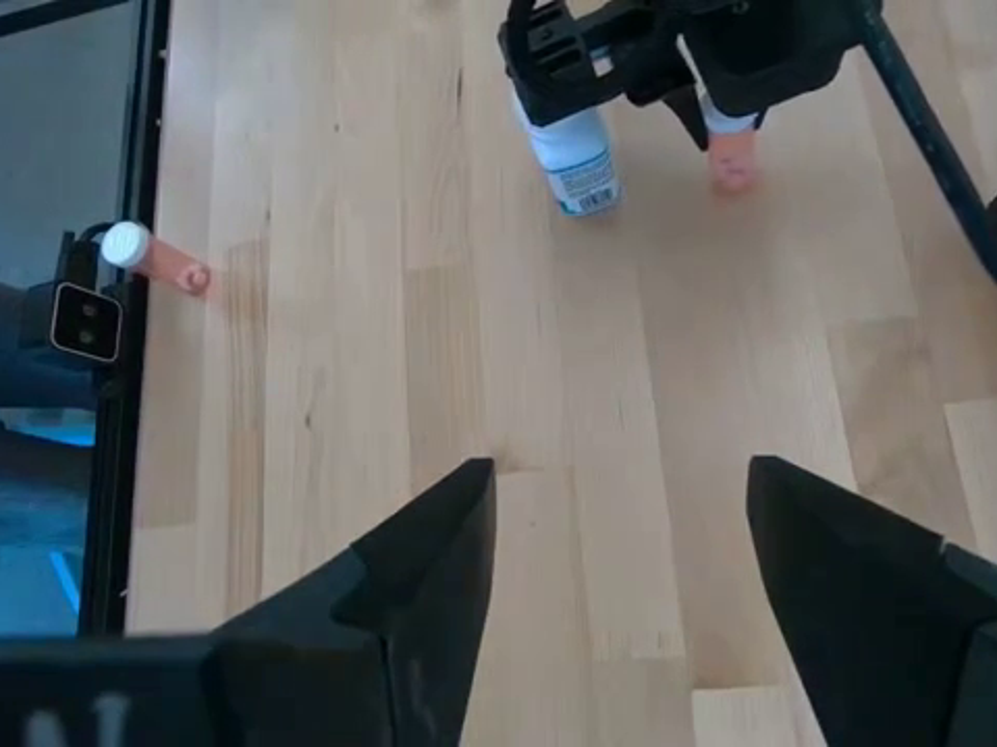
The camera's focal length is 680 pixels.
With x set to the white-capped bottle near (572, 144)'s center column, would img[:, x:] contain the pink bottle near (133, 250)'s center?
no
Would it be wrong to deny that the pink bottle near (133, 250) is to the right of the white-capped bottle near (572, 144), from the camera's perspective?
no
